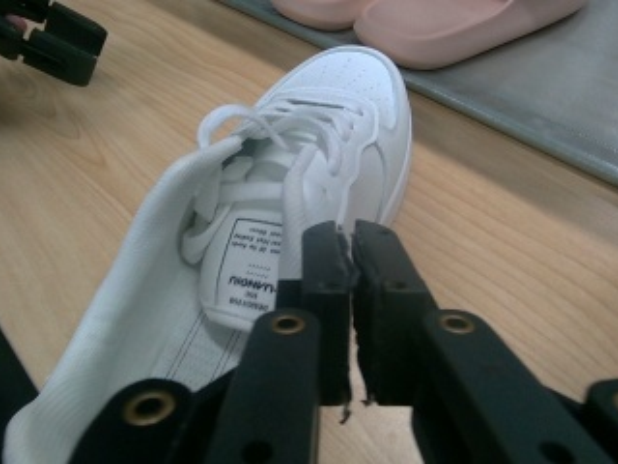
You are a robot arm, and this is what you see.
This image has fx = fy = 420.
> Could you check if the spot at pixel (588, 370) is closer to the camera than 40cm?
Yes.
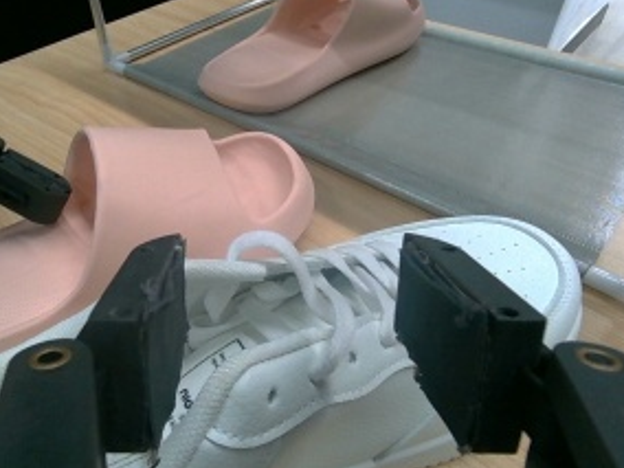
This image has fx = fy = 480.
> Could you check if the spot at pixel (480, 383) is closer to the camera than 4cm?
No.
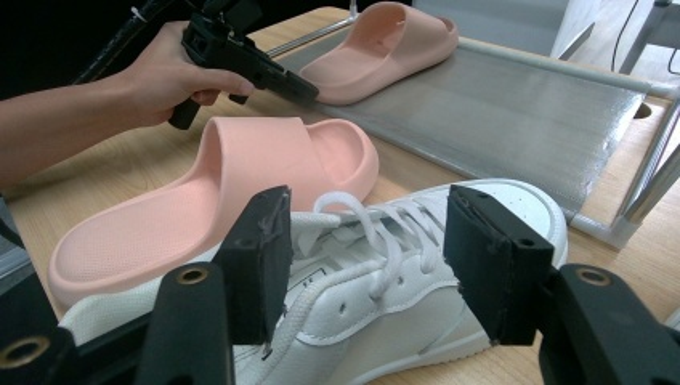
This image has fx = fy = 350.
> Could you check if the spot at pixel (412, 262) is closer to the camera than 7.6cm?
No.
